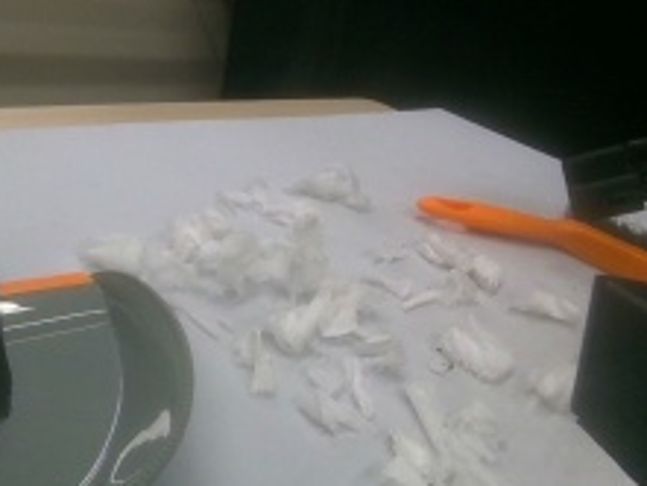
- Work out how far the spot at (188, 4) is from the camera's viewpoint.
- 171.6cm
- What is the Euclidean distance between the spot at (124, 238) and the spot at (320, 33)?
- 133.7cm
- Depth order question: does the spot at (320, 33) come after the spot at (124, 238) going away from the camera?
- Yep
